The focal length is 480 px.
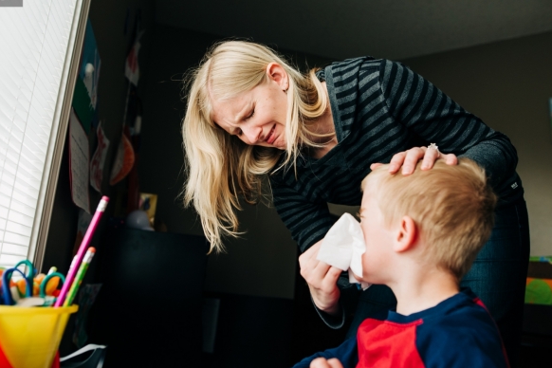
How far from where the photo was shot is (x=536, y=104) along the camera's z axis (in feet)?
11.0

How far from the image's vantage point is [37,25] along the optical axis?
0.98 m

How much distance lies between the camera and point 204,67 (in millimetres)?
1214

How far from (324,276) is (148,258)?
3.66 feet

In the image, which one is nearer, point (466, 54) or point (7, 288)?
point (7, 288)

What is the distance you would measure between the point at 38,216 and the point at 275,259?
2569mm

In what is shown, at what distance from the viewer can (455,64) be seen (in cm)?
369

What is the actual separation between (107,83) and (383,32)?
7.88ft

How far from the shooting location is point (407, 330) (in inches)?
26.1

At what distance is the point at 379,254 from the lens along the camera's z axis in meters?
0.78

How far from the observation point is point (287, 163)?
1249 millimetres

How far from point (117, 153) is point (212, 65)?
103cm

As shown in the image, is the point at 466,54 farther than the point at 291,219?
Yes

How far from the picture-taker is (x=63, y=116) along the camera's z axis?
3.47 feet

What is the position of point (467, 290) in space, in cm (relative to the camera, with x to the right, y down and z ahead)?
(29, 16, 73)

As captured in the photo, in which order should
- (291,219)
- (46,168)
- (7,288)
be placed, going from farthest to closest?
(291,219) > (46,168) > (7,288)

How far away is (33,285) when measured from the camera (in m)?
0.51

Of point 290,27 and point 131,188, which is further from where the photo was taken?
point 290,27

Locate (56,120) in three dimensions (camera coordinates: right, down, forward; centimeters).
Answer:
(-47, -13, 104)

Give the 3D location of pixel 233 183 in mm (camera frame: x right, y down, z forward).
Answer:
(-116, -1, 1329)

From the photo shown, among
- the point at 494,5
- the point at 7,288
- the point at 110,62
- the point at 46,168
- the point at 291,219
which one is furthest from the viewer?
the point at 494,5

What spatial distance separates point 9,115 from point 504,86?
3.43 m

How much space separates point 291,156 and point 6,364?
860mm
